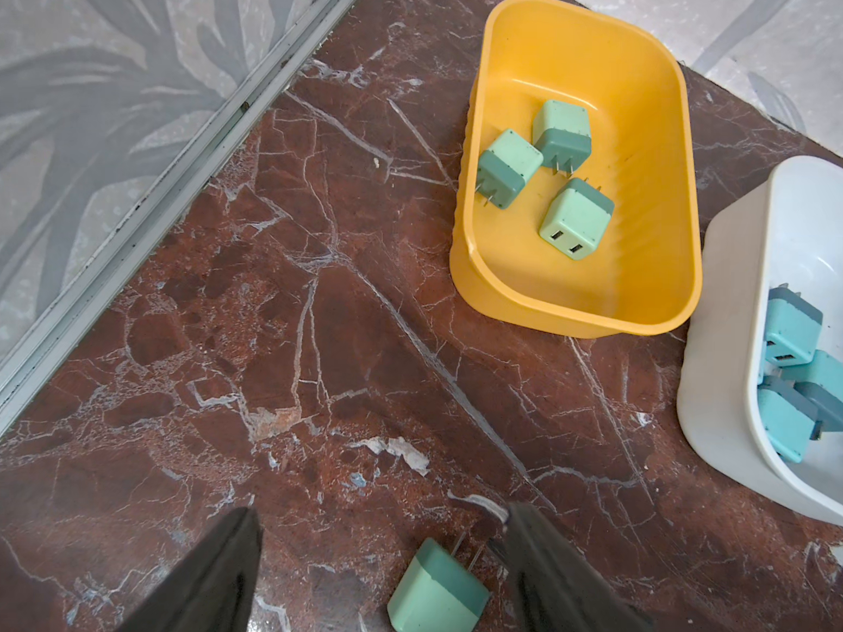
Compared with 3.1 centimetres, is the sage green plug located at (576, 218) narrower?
no
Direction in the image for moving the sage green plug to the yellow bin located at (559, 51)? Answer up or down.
up
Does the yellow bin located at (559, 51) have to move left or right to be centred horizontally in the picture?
left
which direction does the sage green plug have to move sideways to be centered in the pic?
left
